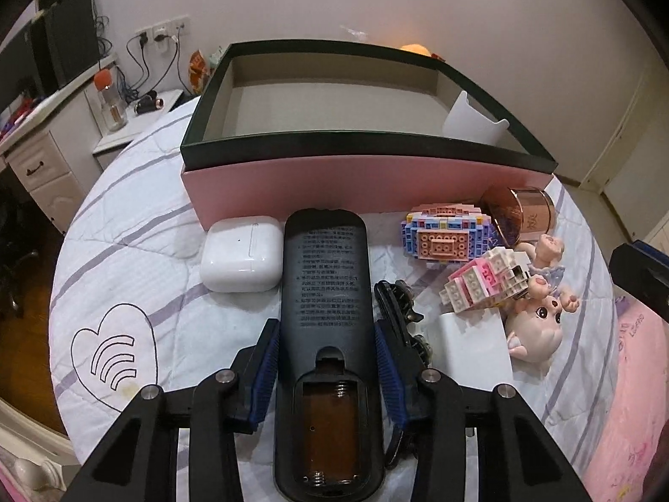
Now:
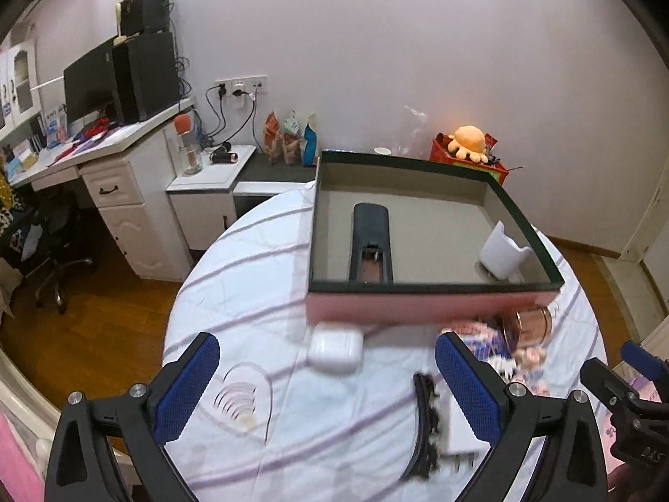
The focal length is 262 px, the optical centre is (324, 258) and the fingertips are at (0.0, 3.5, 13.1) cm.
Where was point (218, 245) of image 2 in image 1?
[109, 168]
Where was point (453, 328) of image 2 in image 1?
[424, 211]
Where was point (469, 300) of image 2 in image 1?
[437, 170]
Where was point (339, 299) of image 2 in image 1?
[238, 174]
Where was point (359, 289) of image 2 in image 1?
[267, 150]
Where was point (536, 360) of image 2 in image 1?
[558, 250]
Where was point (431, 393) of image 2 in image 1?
[407, 313]
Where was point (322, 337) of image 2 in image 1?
[218, 240]
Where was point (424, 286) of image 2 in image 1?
[364, 137]
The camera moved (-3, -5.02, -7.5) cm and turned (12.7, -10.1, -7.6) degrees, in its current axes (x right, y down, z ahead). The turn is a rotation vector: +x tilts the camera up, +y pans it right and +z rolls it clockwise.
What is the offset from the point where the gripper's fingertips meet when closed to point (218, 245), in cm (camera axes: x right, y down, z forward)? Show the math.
Same point in image 1: (109, 168)
Lens distortion: too large to triangulate
Depth by eye ≈ 29.8 cm
Right of the camera ≈ -12.9 cm
Down from the camera ≈ -1.6 cm
From the fingertips = (right, down, depth) - fingertips = (-12.9, -1.6, 29.8) - (0.0, 3.5, 13.1) = (-12.9, -5.1, 16.7) cm
Between the fingers? no
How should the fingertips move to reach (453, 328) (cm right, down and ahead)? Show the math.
Same point in image 1: (424, 211)
Lens distortion: too large to triangulate
Depth by eye ≈ 21.3 cm
Right of the camera ≈ 11.7 cm
Down from the camera ≈ 6.3 cm
From the fingertips = (right, down, depth) - fingertips = (11.7, 6.3, 21.3) - (0.0, 3.5, 13.1) = (11.7, 2.8, 8.2) cm
Between the fingers? no
